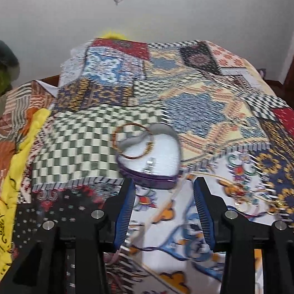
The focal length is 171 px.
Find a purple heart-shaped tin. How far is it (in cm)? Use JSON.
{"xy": [164, 175], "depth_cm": 21.2}
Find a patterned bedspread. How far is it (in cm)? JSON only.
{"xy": [220, 115], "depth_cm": 31.2}
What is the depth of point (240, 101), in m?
0.32
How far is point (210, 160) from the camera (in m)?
0.24
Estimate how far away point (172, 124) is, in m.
0.31
